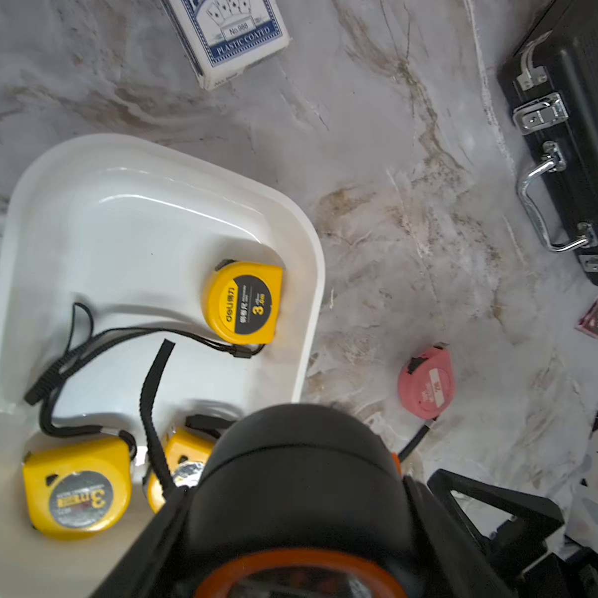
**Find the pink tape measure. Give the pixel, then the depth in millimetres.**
426,382, 326 millimetres

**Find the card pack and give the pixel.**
237,36

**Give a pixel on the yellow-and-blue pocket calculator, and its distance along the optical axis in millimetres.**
not in the image

